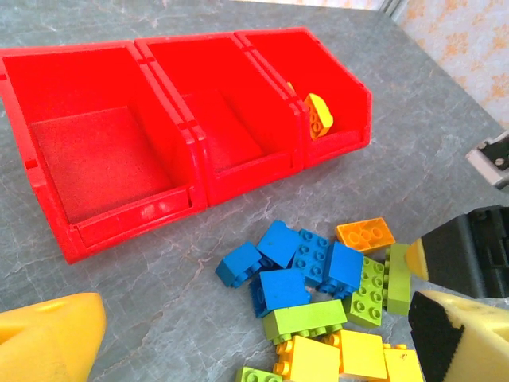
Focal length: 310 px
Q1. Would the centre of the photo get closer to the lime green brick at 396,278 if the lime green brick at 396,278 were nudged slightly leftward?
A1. yes

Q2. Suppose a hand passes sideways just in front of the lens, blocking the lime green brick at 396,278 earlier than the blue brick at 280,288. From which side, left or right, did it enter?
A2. right

